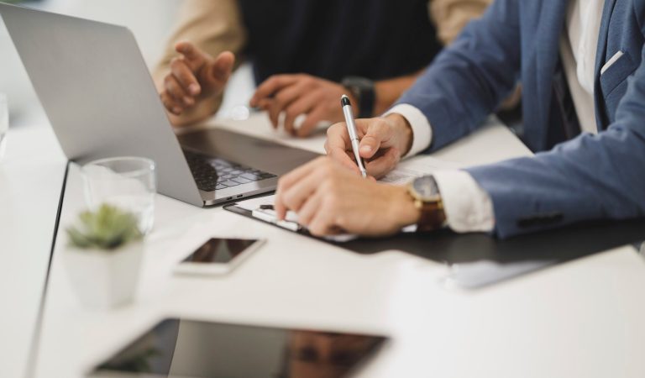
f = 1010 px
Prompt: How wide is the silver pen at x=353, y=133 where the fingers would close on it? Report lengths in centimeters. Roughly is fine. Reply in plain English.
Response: Measured across, the silver pen at x=353, y=133 comes to 1 centimetre.

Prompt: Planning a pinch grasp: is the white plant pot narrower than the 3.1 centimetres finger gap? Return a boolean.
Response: false

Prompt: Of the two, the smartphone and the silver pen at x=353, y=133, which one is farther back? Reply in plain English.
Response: Of the smartphone and the silver pen at x=353, y=133, the more remote from the camera is the silver pen.

